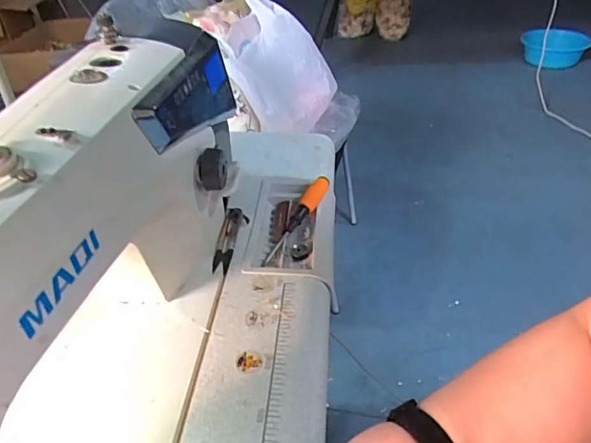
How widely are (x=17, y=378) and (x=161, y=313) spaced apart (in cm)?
23.0

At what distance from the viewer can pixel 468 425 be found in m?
0.337

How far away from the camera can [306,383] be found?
1.359ft

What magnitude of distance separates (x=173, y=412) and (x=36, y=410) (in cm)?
11.8

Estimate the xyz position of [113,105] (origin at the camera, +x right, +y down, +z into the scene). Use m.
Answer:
(-0.147, -0.094, 0.384)

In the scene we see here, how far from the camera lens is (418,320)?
4.402ft

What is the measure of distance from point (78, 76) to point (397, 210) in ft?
4.916

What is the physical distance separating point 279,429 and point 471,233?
1.509 metres

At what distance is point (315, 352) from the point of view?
17.41 inches

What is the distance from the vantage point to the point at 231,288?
499 millimetres

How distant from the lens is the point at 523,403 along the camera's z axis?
1.107 ft

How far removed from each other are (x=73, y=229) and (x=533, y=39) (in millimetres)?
2792

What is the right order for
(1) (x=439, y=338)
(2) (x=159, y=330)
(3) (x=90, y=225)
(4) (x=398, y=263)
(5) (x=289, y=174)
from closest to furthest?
(3) (x=90, y=225), (2) (x=159, y=330), (5) (x=289, y=174), (1) (x=439, y=338), (4) (x=398, y=263)

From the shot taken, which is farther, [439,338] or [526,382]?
[439,338]

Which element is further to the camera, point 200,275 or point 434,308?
point 434,308

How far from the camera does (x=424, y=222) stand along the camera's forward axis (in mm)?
1755

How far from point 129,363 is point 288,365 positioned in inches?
5.73

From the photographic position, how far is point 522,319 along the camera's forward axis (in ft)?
4.388

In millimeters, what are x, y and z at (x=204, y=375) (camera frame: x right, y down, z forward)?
(-80, 135, 418)

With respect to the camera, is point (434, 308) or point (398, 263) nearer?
point (434, 308)

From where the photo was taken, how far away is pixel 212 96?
51.1cm

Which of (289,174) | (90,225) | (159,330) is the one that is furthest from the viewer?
(289,174)

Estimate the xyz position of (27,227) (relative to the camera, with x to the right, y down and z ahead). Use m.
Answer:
(-0.146, 0.003, 0.259)
